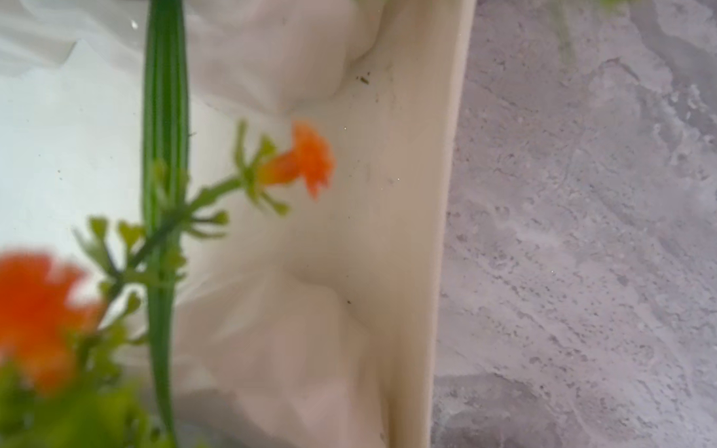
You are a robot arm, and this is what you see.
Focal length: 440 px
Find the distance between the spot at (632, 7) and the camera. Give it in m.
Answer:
0.159
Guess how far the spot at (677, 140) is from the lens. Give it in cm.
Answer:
16.3
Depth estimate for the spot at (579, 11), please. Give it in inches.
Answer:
6.3
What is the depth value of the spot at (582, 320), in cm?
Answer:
17.0
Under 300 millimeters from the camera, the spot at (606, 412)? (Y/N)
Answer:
Y
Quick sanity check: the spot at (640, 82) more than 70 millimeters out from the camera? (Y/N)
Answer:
Y
